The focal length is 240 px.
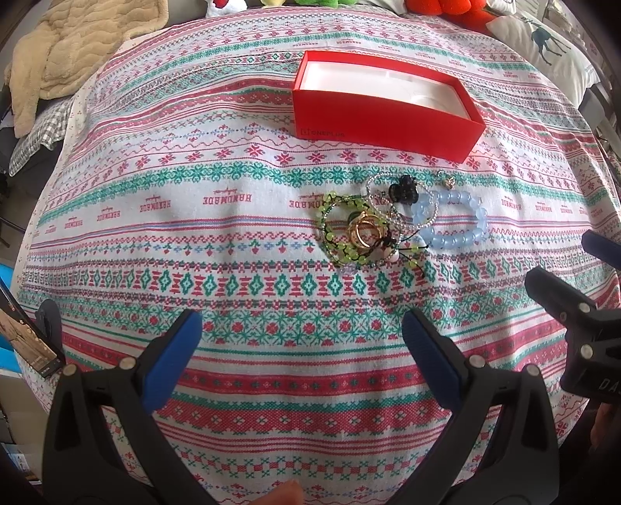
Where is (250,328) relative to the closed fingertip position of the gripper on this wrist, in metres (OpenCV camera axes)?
(-0.031, 0.018, 0.010)

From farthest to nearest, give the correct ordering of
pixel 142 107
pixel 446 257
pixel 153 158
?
1. pixel 142 107
2. pixel 153 158
3. pixel 446 257

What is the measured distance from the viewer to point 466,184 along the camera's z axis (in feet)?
0.609

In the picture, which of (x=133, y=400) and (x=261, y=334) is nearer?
(x=133, y=400)

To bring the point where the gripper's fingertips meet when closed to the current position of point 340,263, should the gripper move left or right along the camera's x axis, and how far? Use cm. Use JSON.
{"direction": "right", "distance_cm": 2.9}

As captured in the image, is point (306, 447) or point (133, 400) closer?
point (133, 400)

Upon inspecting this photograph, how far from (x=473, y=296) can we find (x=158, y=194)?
0.895ft

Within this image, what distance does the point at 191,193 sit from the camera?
0.590 feet

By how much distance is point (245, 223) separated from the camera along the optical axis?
17.3cm

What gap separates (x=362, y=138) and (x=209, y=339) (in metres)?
0.210

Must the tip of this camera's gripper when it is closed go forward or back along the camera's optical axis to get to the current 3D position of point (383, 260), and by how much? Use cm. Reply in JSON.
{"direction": "forward", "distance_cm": 3.5}

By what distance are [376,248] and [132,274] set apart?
0.196 meters

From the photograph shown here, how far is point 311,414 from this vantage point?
121 mm

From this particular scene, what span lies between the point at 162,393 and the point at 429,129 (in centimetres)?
25.2

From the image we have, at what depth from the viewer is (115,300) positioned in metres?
0.154

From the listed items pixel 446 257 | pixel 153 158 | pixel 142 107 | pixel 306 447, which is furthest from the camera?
pixel 142 107

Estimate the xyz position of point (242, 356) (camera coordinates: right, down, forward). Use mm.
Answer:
(-35, 68, 132)

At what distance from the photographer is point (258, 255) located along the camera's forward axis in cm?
16.7

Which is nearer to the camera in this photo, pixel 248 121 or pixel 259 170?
pixel 259 170

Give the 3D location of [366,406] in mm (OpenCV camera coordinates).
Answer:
(41, 99, 119)

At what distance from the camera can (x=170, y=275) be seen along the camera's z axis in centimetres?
16.3

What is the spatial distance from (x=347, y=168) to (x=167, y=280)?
173 mm

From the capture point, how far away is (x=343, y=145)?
21.1 centimetres

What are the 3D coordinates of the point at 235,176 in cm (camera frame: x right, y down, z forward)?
(-5.2, -5.5, 18.3)

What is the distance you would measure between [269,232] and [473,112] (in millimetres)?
230

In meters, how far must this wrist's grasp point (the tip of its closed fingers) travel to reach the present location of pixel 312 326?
0.020

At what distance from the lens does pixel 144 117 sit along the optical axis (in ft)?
0.804
